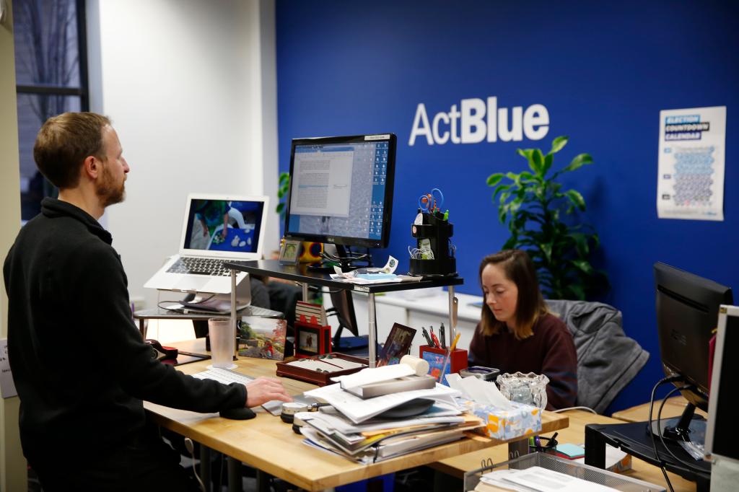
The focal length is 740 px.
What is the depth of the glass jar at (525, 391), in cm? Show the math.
Opposite edges: (496, 380), (546, 393)
True size parallel to the image plane ≈ 13.9 cm
Apparent size = √((546 − 496)² + (393 − 380)²) = 52 px
Depth = focal length × true size ÷ apparent size = 740 × 13.9 ÷ 52 = 197.8 cm
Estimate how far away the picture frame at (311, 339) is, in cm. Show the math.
Opposite edges: (294, 339), (331, 339)
True size parallel to the image plane ≈ 12.7 cm
Apparent size = 331 − 294 = 37 px
Depth = focal length × true size ÷ apparent size = 740 × 12.7 ÷ 37 = 254.0 cm
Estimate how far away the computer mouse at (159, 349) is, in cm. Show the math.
Opposite edges: (145, 341), (178, 355)
True size parallel to the image plane ≈ 12.3 cm
Apparent size = √((178 − 145)² + (355 − 341)²) = 36 px
Depth = focal length × true size ÷ apparent size = 740 × 12.3 ÷ 36 = 252.8 cm
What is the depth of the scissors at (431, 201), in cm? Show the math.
Opposite edges: (418, 200), (444, 200)
True size parallel to the image plane ≈ 7.7 cm
Apparent size = 444 − 418 = 26 px
Depth = focal length × true size ÷ apparent size = 740 × 7.7 ÷ 26 = 219.2 cm
